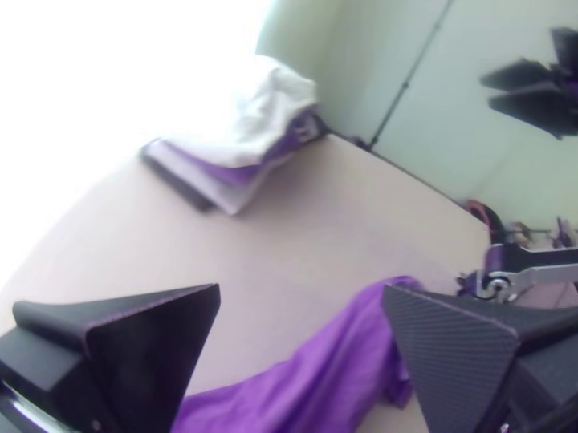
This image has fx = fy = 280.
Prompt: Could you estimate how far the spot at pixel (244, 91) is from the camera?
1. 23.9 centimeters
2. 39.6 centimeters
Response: 2

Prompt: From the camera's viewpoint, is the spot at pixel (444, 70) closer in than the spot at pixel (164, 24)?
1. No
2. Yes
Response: 1

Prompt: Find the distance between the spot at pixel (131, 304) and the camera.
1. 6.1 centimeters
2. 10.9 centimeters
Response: 1

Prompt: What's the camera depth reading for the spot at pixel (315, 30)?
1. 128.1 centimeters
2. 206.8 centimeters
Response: 1

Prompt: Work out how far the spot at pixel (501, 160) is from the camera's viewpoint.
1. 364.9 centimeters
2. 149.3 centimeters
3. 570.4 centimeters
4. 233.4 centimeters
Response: 2

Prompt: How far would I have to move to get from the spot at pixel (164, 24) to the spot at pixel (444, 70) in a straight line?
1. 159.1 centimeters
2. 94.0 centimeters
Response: 1

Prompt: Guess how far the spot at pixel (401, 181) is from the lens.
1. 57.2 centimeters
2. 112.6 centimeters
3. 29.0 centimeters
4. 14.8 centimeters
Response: 1

